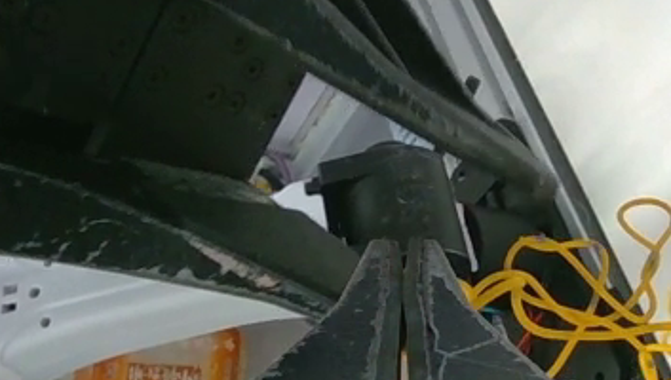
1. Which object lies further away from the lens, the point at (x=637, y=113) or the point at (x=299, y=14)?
The point at (x=637, y=113) is deeper.
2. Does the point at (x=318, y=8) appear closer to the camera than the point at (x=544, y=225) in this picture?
yes
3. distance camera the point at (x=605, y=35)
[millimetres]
Looks like 481 millimetres.
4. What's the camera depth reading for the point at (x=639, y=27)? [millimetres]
It's about 457 millimetres away.
